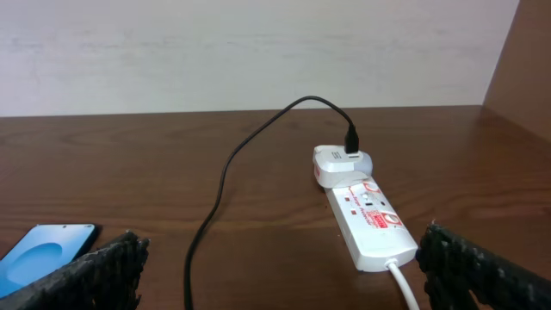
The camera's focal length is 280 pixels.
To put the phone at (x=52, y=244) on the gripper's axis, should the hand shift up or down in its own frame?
The gripper should go down.
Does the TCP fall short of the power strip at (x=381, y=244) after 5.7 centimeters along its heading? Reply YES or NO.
YES
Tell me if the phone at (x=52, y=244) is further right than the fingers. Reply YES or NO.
NO
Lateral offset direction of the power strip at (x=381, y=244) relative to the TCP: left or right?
Right, judging by the image.
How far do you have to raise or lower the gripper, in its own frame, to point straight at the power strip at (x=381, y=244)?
Go 12.4 centimeters down.
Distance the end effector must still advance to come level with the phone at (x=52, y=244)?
Estimated 15.2 centimeters.
